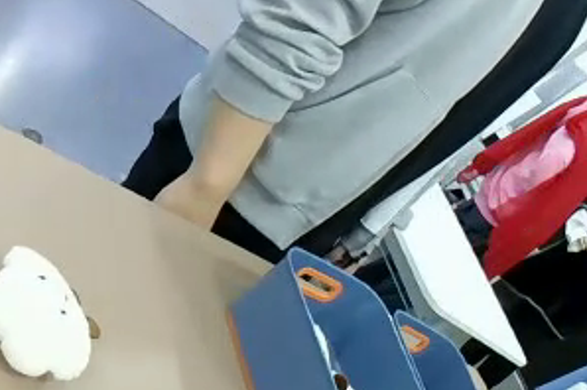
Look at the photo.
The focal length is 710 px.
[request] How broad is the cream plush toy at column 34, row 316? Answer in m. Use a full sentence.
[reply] A gripper closing on the cream plush toy at column 34, row 316 needs an opening of about 0.090 m.
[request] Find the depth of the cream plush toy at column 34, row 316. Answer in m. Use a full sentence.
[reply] From the viewpoint of this photo, the cream plush toy at column 34, row 316 is 0.463 m away.
